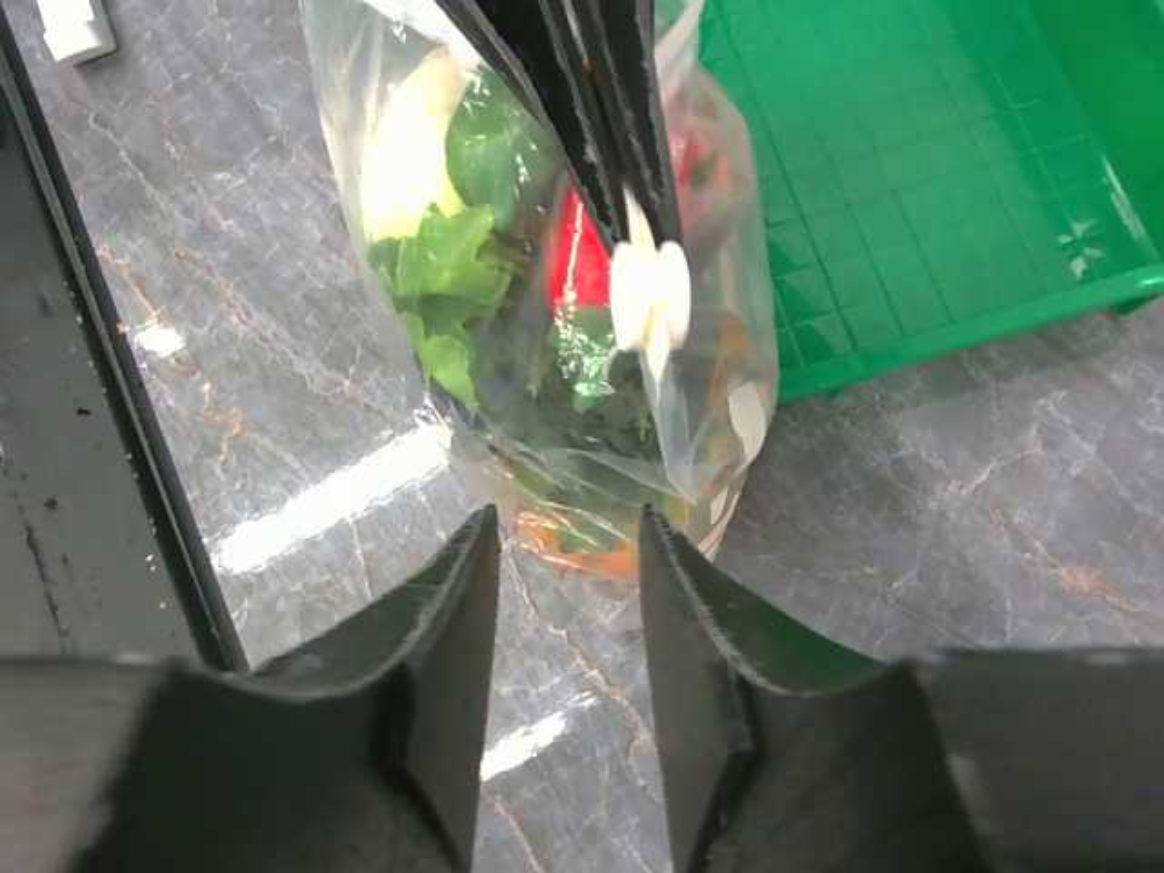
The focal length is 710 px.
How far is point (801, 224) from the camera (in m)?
0.38
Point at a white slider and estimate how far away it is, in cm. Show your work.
Location: (648, 273)
Endpoints: (610, 287), (690, 287)
Size in pixels = 690 - 610 = 80 px
Physical size ≈ 1.2 cm
Distance = focal length * physical size / size in pixels = 710 * 1.2 / 80 = 10.7 cm
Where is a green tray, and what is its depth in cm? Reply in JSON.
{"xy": [959, 153], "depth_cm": 37.7}
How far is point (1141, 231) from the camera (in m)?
0.36
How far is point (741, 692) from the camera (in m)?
0.07
